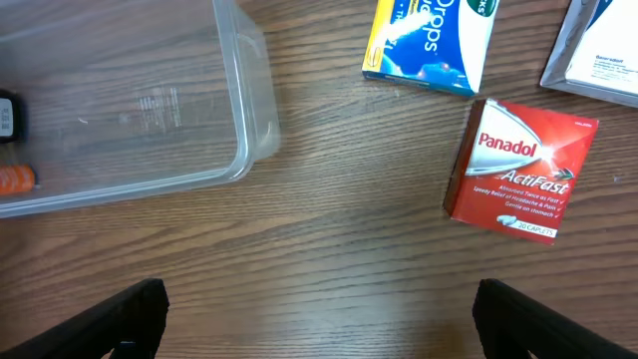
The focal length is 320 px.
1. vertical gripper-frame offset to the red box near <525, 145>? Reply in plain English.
Aligning the fingers with the red box near <525, 145>, as seen in the wrist camera, takes a vertical move of 0.1 in up.
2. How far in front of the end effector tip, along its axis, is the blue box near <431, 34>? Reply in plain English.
Only counting the approach direction, the blue box near <431, 34> is forward of the fingertip plane by 6.5 in.
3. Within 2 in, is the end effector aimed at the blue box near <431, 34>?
no
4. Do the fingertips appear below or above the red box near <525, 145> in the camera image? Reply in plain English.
In the camera image, the fingertips are below the red box near <525, 145>.
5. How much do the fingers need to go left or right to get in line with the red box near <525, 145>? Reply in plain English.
Relative to the jaws, the side-to-side position of the red box near <525, 145> is 5.5 in right.
